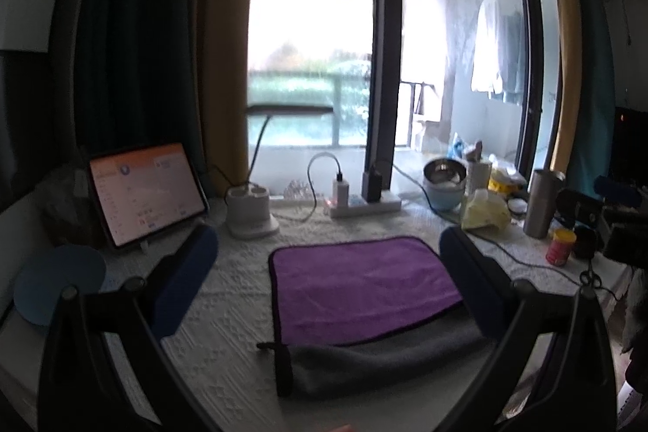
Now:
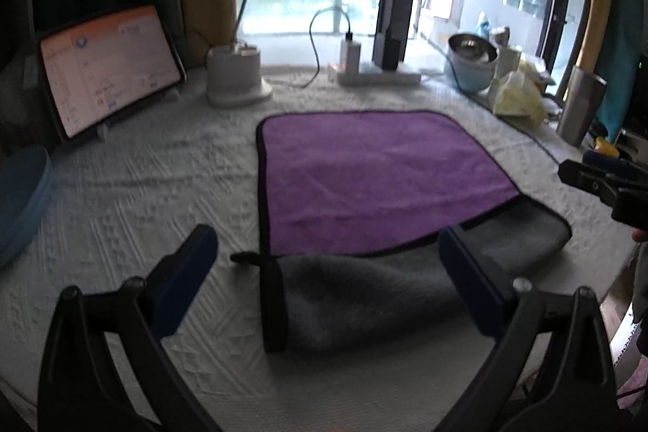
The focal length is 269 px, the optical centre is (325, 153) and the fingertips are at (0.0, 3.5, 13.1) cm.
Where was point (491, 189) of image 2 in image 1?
[444, 296]
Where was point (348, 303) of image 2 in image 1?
[329, 370]
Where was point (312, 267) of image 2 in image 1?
[308, 350]
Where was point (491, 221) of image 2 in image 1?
[437, 320]
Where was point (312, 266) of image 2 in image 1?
[308, 349]
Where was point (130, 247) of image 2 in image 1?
[183, 336]
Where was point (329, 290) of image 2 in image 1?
[317, 363]
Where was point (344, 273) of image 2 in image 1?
[327, 354]
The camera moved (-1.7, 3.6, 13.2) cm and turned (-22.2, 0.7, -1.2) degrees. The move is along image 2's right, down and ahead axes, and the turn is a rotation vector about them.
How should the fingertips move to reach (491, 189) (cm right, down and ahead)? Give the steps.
Same point in image 1: (444, 296)
Lens distortion: significant, but it mostly cancels in the depth
With the camera's turn undone = (444, 296) rotated by (22.2, -0.7, 1.2) degrees = (425, 182)
Disparity in x = 425 − 491 = -66 px
Pixels from centre = 425 − 325 = 100 px
Depth = (focal length × move right − pixels from centre × move ahead) ÷ disparity = (269 × (-1.7) − 100 × 13.2) ÷ (-66) = (-457.3 − 1320) ÷ (-66) = -1777.3 ÷ (-66) = 26.9 cm
Right of the camera ≈ 19.5 cm
Down from the camera ≈ 4.2 cm
Offset = (right, down, depth) − fingertips = (19.5, 4.2, 26.9) − (0.0, 3.5, 13.1) = (19.5, 0.7, 13.8) cm
Would the fingertips close on that exact spot? no
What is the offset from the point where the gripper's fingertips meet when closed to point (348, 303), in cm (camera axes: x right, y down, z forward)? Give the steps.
Same point in image 1: (329, 370)
Lens distortion: too large to triangulate
Estimated depth ≈ 14.6 cm
Right of the camera ≈ 1.4 cm
Down from the camera ≈ 9.2 cm
Offset = (right, down, depth) − fingertips = (1.4, 9.2, 14.6) − (0.0, 3.5, 13.1) = (1.4, 5.7, 1.5) cm
Would the fingertips close on that exact spot? no
